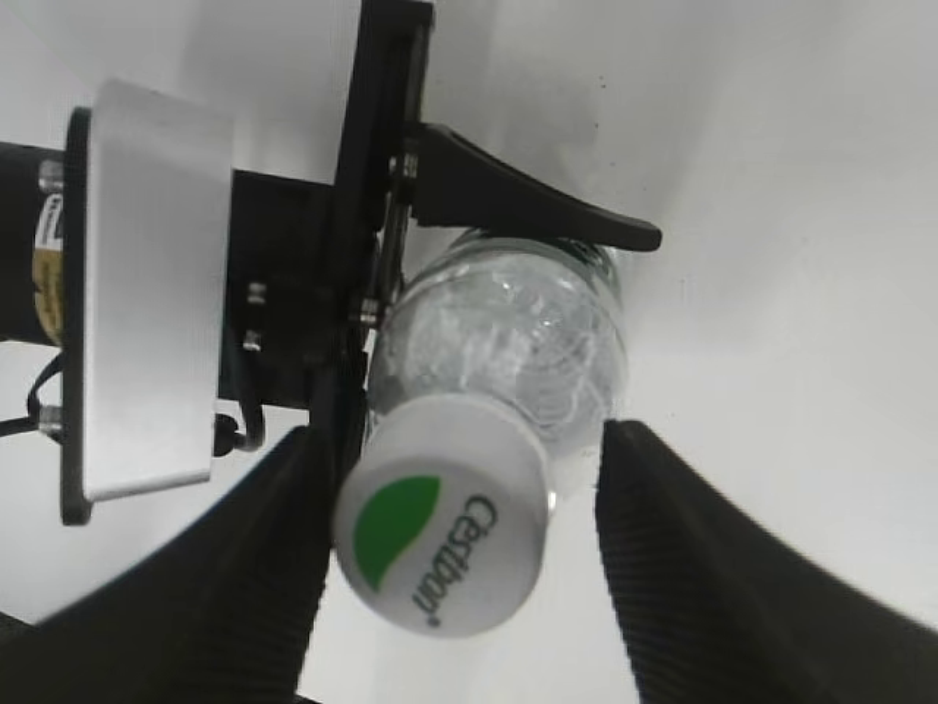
Question: How much space is there between your fingertips and the cap at 441,536? I need it in cm. Digits only.
Answer: 3.3

